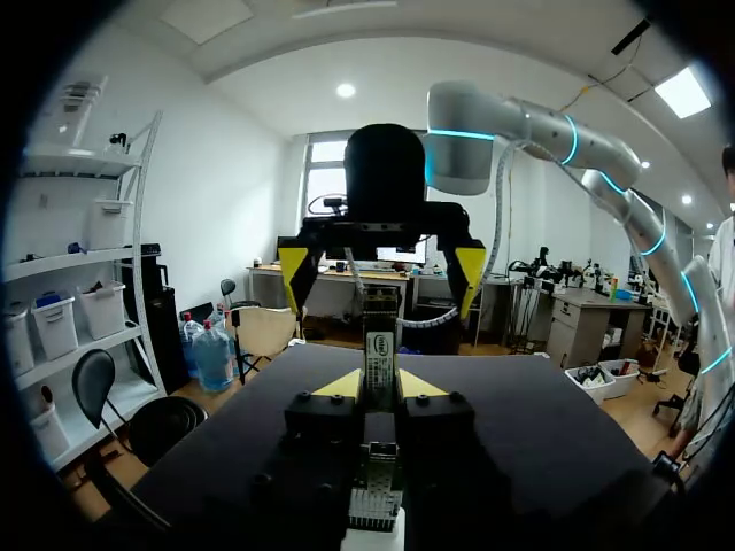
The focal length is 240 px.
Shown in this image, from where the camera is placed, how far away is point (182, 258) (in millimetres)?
1600

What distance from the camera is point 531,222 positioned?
251.1 centimetres

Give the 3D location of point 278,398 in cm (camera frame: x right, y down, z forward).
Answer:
(-17.2, 20.3, 35.4)

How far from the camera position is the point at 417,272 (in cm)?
248.9

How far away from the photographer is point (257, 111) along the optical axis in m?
2.04

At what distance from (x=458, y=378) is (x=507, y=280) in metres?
2.18

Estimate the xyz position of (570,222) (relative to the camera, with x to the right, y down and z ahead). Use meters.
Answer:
(2.419, -0.741, 2.281)

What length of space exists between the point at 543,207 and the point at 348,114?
260.3 cm

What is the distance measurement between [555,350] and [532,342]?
675 mm

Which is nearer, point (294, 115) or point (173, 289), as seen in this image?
point (173, 289)

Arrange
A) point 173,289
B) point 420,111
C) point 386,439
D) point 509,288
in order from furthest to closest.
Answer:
point 509,288 → point 420,111 → point 173,289 → point 386,439

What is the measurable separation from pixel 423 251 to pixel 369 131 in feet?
8.30

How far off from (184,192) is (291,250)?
89.37 inches

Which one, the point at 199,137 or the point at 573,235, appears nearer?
the point at 199,137

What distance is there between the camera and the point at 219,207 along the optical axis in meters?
2.00

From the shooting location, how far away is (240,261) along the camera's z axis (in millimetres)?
2447

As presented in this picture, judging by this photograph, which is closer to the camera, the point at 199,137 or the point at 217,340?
the point at 217,340

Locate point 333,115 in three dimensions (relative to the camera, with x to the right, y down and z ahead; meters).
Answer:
(-0.534, -1.957, 2.339)

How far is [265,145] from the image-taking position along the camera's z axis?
249.2cm

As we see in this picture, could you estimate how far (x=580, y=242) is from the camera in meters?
2.26

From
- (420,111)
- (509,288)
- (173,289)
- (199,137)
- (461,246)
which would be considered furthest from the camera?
(509,288)

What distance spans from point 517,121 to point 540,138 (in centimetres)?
4.6

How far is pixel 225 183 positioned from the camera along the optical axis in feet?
6.58
